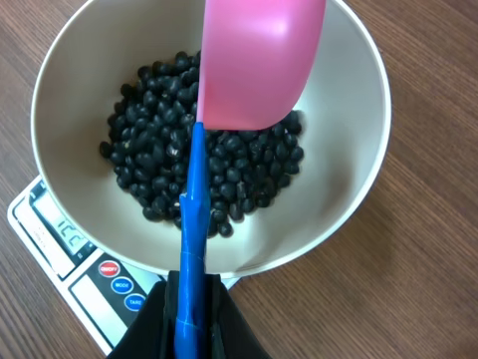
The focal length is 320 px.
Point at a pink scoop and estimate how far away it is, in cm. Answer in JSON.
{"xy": [262, 33], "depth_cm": 10.4}
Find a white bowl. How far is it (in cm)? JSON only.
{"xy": [120, 34], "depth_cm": 19.2}
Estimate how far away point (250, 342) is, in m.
0.06
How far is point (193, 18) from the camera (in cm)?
20.3
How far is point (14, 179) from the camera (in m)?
0.26
